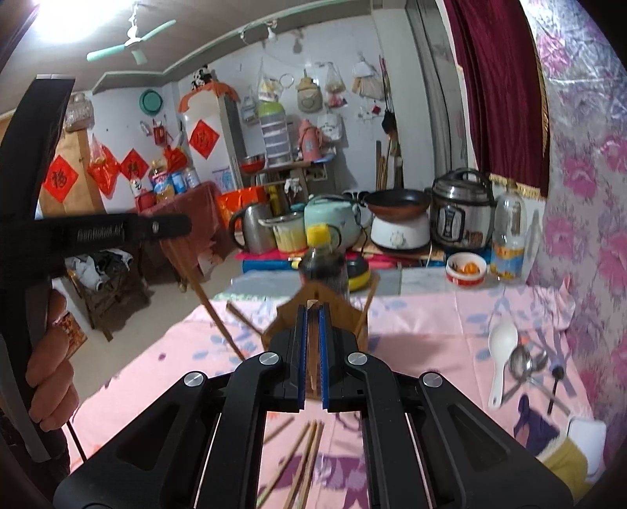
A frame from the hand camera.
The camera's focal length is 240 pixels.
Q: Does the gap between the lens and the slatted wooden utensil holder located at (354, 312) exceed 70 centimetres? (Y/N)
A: N.
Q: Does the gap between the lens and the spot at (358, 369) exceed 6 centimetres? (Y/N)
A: Y.
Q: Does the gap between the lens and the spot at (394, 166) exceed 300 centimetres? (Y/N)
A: N.
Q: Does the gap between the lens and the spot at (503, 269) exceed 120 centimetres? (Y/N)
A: N.
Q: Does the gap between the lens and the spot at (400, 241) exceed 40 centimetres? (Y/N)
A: Y.
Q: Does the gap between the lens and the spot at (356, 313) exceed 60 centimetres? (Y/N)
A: N.
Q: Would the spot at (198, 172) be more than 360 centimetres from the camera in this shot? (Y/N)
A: N.
